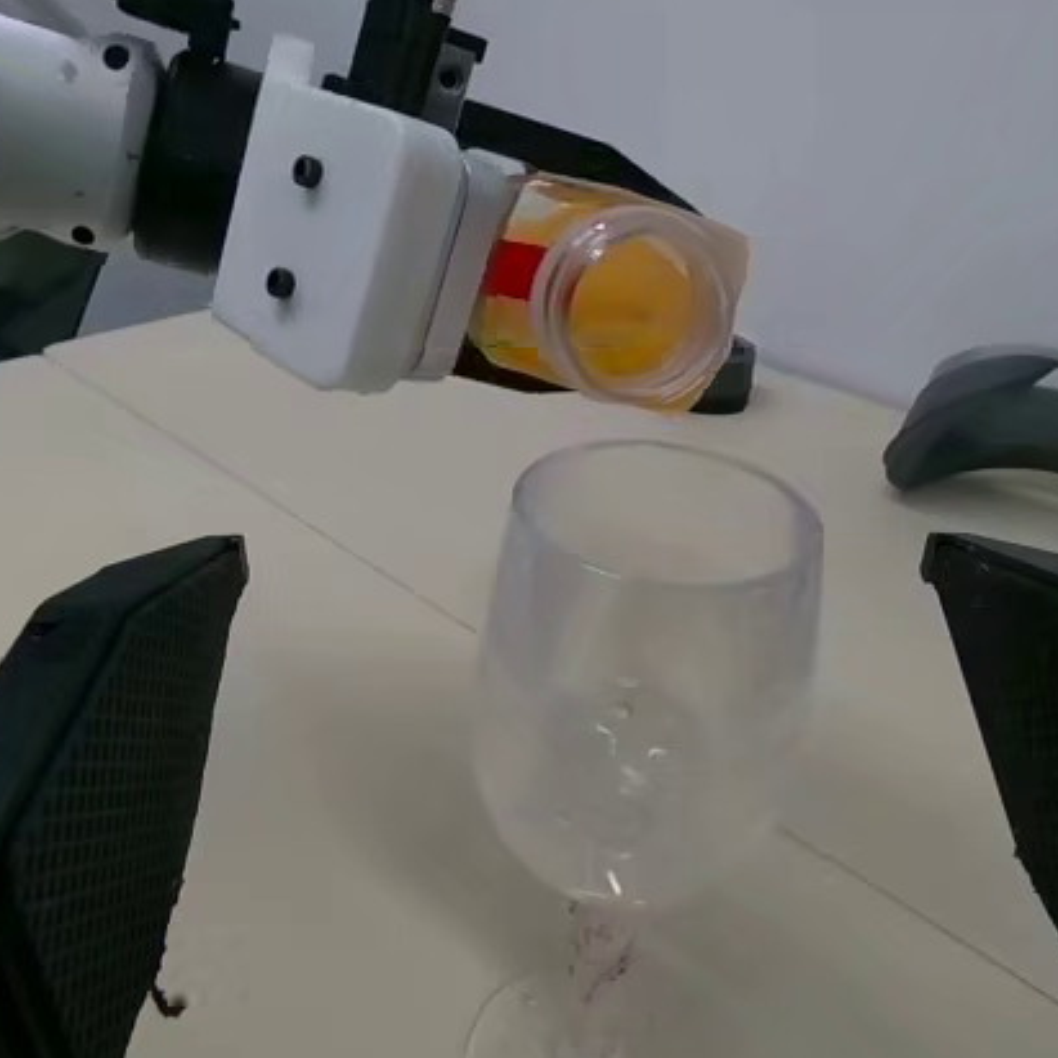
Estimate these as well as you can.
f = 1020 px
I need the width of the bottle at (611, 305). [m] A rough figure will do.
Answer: 0.05 m
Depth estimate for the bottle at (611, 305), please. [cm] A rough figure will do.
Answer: 19 cm
